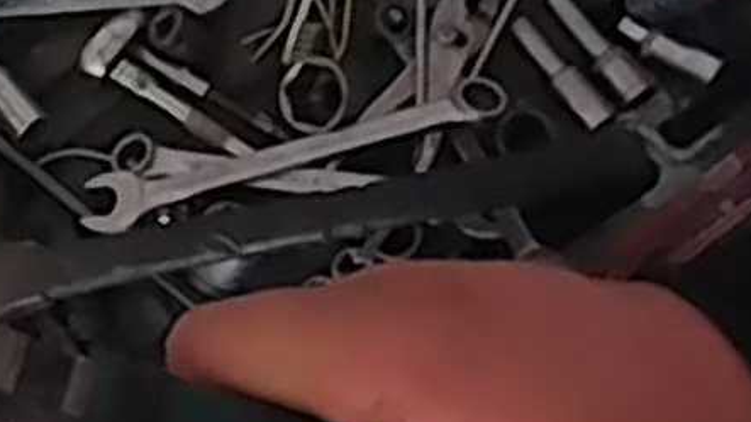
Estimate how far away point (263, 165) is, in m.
0.712
